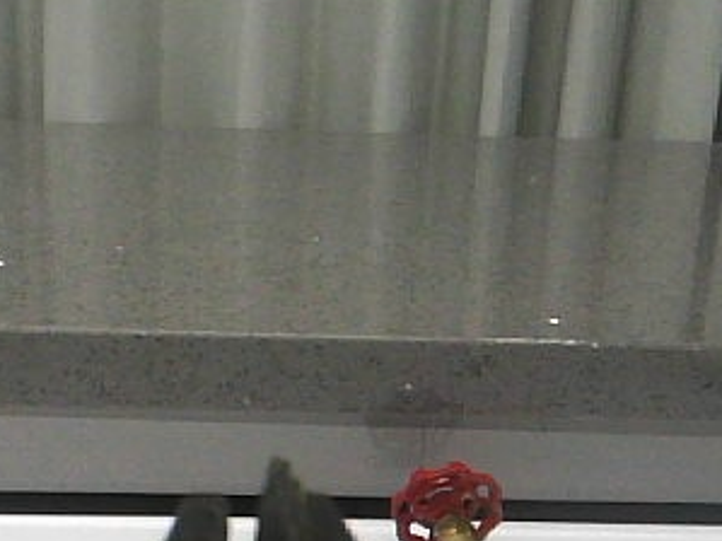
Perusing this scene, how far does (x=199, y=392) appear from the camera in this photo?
1.849 feet

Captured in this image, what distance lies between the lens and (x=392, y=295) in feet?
2.080

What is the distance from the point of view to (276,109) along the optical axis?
1200 millimetres

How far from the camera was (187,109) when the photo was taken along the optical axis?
3.981 feet

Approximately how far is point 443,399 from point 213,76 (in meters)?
0.695

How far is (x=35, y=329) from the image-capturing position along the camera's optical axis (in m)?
0.549

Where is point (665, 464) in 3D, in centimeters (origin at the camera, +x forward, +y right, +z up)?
(60.7, 15.2, -9.8)

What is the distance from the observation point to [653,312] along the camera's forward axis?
63.2cm

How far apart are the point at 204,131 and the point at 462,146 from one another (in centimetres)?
25.0

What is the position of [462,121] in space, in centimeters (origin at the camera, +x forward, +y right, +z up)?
(123.2, 10.3, 15.2)

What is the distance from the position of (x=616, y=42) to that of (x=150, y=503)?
80.5 cm

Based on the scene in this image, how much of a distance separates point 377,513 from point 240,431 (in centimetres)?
8.2

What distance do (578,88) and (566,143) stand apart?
0.061 m

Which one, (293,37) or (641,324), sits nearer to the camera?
(641,324)

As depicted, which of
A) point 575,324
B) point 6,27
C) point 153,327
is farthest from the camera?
point 6,27

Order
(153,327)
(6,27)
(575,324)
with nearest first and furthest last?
(153,327)
(575,324)
(6,27)

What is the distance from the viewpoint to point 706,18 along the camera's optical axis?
1.209 meters

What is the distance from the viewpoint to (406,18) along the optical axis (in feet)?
3.849

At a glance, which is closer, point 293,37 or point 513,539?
point 513,539

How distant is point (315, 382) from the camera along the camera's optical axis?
568 mm

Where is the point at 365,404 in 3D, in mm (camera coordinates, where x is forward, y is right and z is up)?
(574, 2, -65)

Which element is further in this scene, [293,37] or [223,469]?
[293,37]

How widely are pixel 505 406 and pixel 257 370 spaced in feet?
0.401
